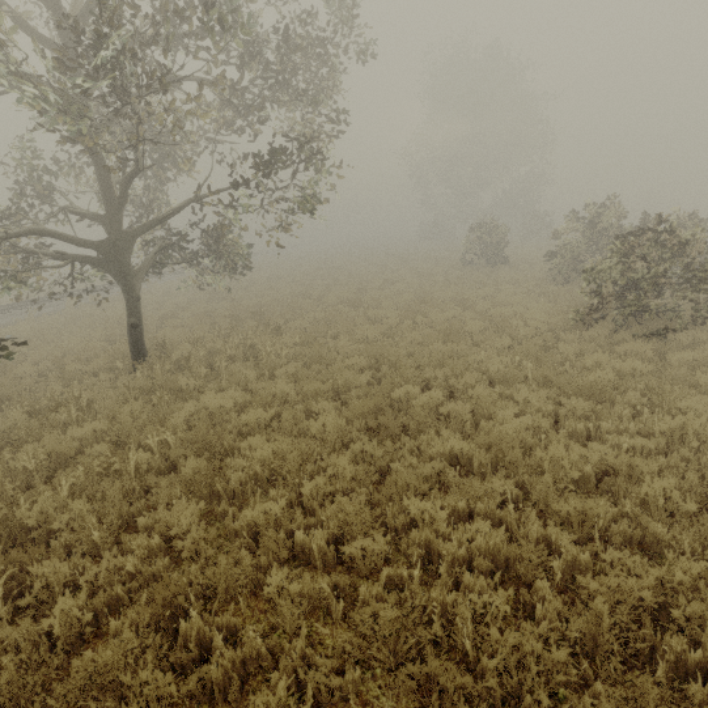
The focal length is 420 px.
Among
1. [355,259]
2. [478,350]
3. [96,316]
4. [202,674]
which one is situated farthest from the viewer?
[355,259]

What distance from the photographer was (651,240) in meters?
10.9

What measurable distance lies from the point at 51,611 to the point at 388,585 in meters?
3.37

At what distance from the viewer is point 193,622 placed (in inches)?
154

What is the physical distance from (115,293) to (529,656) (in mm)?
29677

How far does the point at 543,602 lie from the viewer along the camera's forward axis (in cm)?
415

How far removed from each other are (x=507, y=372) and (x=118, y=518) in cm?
750

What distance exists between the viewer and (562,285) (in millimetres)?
16587

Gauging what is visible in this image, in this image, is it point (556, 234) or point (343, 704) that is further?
point (556, 234)

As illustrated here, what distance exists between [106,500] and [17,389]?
23.3ft

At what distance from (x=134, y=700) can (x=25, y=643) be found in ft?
4.46

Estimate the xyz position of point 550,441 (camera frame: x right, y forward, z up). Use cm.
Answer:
(306, 669, -136)

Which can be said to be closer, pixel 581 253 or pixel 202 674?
pixel 202 674

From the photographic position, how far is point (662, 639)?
388 cm

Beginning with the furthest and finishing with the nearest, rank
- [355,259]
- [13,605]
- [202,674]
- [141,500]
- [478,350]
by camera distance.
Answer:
[355,259] → [478,350] → [141,500] → [13,605] → [202,674]

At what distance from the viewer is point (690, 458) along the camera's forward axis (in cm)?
597

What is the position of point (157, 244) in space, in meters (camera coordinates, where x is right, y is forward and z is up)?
(-5.95, 12.40, 3.34)

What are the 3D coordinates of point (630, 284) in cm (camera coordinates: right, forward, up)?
(703, 1082, 179)

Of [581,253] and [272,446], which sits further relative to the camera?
[581,253]

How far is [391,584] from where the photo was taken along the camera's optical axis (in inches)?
182

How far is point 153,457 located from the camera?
7.10 m
